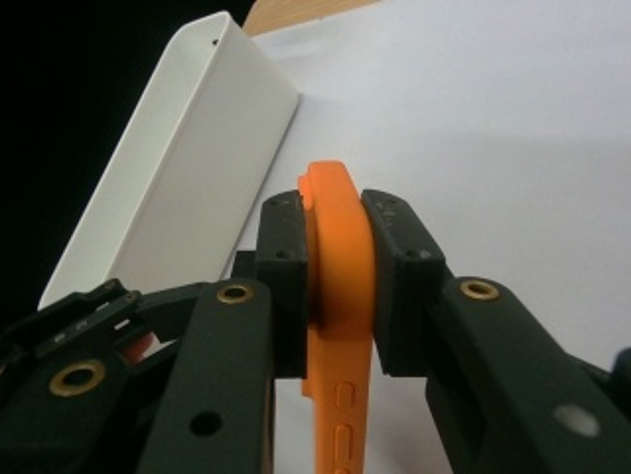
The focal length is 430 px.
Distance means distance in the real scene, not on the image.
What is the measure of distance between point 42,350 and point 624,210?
0.862 ft

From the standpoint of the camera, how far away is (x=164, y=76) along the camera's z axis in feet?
1.236

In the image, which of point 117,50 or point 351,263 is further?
point 117,50

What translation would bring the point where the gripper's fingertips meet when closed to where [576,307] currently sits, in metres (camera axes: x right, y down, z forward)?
(0.110, 0.024, 0.079)

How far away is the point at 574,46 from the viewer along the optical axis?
0.782 feet

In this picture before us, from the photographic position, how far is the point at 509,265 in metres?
0.217

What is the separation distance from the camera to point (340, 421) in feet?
0.296

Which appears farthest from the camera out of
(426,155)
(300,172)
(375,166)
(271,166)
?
(271,166)

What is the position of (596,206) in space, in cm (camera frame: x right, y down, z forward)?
(13.0, -1.4, 20.2)

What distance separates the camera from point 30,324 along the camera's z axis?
0.186 m

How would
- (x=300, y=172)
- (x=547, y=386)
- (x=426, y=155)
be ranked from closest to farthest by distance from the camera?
1. (x=547, y=386)
2. (x=426, y=155)
3. (x=300, y=172)

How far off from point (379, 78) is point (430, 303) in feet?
0.948

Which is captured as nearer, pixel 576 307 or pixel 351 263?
pixel 351 263

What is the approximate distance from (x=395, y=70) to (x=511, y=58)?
0.087 meters

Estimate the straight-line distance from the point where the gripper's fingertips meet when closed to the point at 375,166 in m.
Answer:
0.199

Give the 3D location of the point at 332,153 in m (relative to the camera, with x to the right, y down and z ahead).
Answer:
(0.013, -0.065, 0.336)

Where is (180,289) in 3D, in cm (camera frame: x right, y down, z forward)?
(-6.1, 2.4, 19.2)

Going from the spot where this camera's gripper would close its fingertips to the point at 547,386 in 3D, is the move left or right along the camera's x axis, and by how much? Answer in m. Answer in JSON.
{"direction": "right", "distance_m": 0.024}

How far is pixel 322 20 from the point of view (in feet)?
1.368

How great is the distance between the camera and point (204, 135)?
31.8 cm

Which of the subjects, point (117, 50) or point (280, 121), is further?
point (117, 50)

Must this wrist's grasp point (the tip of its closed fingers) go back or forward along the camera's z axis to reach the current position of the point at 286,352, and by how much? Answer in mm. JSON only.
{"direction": "back", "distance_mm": 41}

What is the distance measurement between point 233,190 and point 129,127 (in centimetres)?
11.2

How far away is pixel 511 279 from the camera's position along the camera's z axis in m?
0.214

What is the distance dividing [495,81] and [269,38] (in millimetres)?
295

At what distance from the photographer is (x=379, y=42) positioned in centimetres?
34.9

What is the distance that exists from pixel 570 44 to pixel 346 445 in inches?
9.90
